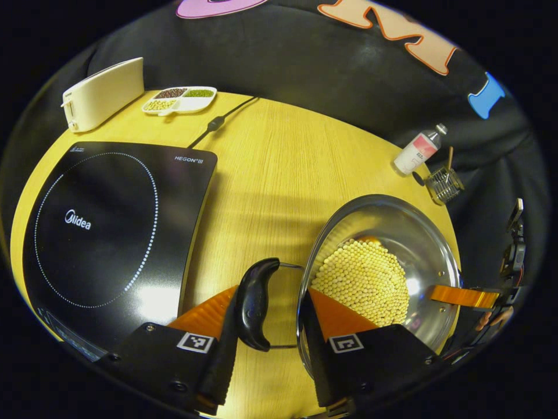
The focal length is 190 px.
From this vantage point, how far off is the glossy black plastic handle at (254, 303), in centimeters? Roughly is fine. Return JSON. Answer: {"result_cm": 10}
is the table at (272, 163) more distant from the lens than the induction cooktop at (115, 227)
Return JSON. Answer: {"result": true}
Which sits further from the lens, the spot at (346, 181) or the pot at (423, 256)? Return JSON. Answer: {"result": "spot at (346, 181)"}
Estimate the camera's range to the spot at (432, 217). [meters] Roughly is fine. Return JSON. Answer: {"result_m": 0.35}
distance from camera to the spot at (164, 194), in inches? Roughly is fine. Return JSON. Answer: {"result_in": 6}
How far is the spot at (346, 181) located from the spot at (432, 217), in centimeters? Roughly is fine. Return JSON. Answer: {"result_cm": 29}
